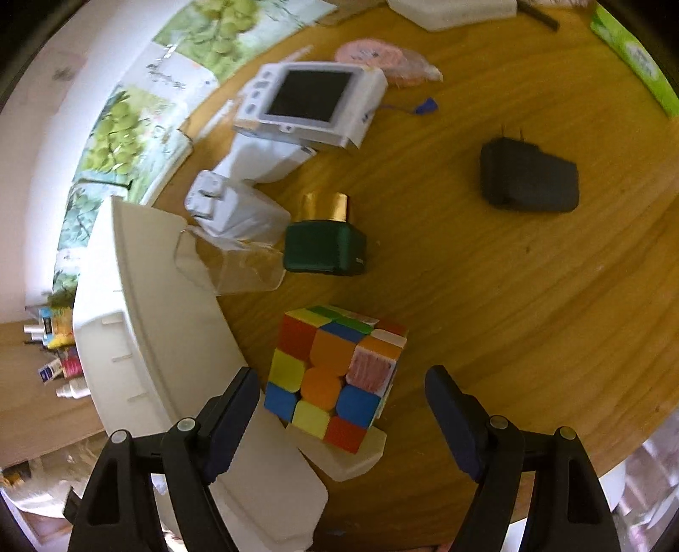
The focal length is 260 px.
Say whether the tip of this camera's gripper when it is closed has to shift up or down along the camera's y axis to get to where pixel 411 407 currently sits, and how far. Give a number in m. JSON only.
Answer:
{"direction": "down", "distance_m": 0.034}

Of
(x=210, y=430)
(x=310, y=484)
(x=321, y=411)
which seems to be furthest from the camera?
(x=310, y=484)

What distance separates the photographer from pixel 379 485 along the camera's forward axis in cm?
17.1

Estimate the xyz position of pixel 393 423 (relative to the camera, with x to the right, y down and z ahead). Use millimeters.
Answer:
(34, 84, 163)

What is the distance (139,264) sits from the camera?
0.14m

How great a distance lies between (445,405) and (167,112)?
410 millimetres

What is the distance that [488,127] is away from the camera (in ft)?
0.41

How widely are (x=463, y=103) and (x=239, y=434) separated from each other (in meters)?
0.22

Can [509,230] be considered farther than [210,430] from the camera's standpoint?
Yes

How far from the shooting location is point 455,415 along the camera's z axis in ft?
0.26

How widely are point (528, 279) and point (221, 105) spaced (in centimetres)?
31.6

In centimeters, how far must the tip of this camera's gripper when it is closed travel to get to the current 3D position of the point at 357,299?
5.2

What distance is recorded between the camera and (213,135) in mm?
202

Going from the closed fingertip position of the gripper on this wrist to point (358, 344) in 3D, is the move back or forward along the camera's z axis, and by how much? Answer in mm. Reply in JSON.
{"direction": "back", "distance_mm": 19}

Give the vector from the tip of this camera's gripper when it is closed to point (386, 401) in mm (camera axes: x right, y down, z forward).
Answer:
(27, 31, 34)

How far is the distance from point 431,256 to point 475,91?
5.03 inches

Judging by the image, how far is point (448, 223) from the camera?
14.1cm

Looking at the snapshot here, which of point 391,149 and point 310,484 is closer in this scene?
point 391,149

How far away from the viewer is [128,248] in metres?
0.14

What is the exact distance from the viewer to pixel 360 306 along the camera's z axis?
164 mm

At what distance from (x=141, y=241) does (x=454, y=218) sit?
22.2cm

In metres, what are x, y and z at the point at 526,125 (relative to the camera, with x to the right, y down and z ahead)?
(0.122, -0.116, 0.113)

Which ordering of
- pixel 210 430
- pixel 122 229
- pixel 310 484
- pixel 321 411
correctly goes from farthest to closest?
pixel 310 484 > pixel 122 229 > pixel 321 411 > pixel 210 430

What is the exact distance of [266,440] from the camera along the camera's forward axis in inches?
6.54

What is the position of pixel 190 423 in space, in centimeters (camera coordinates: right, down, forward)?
(-4.9, 4.0, 6.7)

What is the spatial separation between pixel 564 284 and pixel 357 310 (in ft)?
0.44

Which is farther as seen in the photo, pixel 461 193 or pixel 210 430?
pixel 461 193
